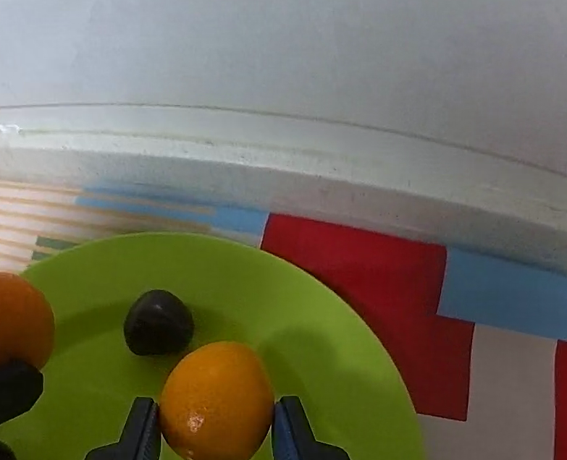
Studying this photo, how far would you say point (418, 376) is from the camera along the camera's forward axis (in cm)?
17.6

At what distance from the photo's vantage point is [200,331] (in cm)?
18.0

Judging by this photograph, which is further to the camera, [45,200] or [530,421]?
[45,200]

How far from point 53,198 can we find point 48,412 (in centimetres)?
12.5

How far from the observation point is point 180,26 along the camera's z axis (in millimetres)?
169

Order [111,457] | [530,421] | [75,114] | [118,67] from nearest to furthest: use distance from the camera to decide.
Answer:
[111,457]
[530,421]
[118,67]
[75,114]

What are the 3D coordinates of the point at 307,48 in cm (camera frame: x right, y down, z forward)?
(1.1, -7.2, 16.8)

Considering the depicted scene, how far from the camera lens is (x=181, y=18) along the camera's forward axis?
0.166m

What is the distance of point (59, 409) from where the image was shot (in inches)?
6.23

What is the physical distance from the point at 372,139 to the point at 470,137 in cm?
4.4

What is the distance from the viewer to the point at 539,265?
0.639 ft

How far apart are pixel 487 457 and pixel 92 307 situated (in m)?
0.183

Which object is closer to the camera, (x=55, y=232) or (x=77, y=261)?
(x=77, y=261)

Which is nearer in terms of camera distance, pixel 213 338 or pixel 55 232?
pixel 213 338

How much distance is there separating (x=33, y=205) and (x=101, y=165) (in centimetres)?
5.3

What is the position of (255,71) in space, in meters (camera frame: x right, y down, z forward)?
(-0.010, -0.068, 0.181)

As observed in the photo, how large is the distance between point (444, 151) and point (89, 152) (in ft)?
0.570

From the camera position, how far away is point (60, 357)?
17.3 centimetres

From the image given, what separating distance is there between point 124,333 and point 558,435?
195 mm

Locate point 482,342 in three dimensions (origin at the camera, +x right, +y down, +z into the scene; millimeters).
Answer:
(92, 48, 185)

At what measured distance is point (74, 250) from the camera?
0.194 m

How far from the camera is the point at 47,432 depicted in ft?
0.495

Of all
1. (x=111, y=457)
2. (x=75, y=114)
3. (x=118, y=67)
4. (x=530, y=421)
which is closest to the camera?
(x=111, y=457)
